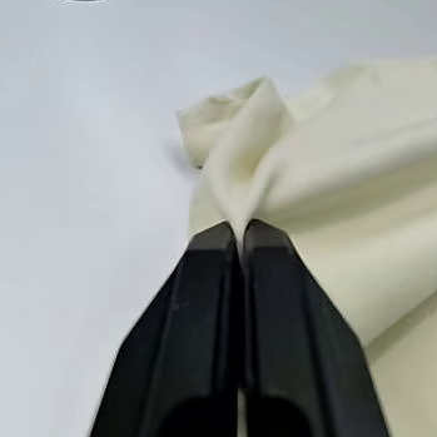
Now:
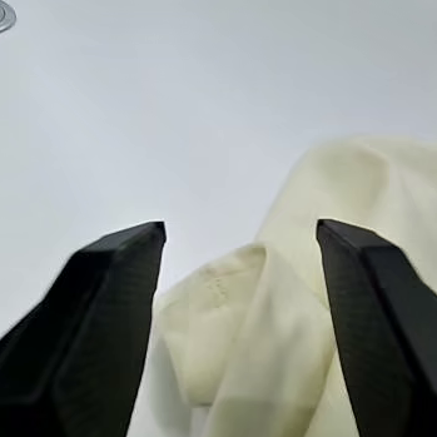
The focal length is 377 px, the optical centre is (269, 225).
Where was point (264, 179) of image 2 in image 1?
[288, 75]
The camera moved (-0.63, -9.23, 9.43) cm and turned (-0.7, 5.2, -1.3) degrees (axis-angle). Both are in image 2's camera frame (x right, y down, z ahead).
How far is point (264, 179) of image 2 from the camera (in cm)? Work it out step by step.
In image 1: (288, 75)
Lens distortion: small
With the camera's turn undone = (288, 75) rotated by (0.7, -5.2, 1.3) degrees = (257, 70)
Parallax in y = 70 - 179 = -109 px
Pixels from centre = 70 - 225 = -155 px
Depth = (focal length * move down - pixels from centre * move ahead) / parallax = (377 * (-9.23) - (-155) * 9.43) / (-109) = (-3479.71 - (-1461.65)) / (-109) = -2018.06 / (-109) = 18.5 cm
